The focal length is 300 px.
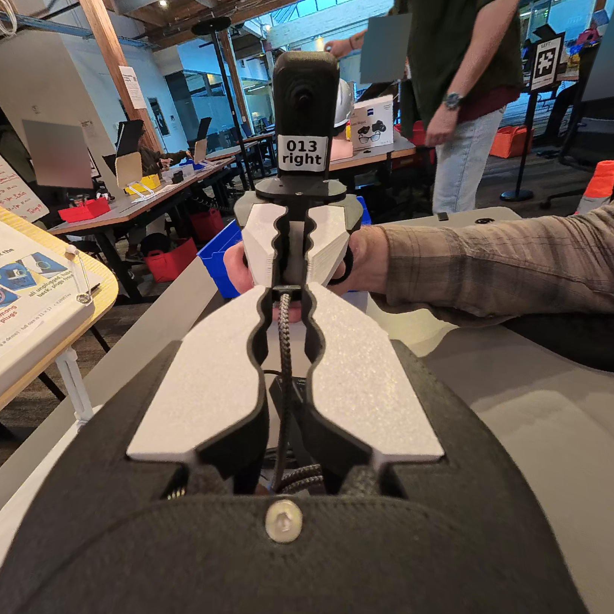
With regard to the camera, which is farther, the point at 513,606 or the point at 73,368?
the point at 73,368

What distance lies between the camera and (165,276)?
8.845 ft

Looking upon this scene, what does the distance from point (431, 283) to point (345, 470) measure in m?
0.317

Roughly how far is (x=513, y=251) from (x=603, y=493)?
0.226 m

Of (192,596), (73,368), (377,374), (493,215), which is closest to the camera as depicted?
(192,596)

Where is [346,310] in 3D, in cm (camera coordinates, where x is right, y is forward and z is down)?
(1.3, 10.9, 0.1)

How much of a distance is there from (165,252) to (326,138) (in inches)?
110.90

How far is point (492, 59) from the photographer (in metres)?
1.170

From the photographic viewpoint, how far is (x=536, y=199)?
271.2cm

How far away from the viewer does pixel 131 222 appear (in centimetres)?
216.6

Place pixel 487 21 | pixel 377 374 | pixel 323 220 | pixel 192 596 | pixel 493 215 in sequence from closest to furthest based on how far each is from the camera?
pixel 192 596, pixel 377 374, pixel 323 220, pixel 493 215, pixel 487 21

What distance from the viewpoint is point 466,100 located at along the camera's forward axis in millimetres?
1255

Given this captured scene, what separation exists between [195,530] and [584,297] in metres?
0.436

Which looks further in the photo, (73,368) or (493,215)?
(493,215)

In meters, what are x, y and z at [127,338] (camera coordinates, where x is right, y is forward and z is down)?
(-0.334, 0.533, 0.057)

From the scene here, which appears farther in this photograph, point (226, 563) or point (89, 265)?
point (89, 265)

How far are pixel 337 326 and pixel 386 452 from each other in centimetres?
4.5

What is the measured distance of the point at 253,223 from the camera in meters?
0.192

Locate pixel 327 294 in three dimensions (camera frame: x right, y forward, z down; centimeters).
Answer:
(0.7, 11.7, -0.5)

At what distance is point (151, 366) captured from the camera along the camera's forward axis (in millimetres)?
81

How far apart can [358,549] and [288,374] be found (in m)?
0.088

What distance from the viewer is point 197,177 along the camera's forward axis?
292.5cm

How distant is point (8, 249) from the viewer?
26.8 centimetres
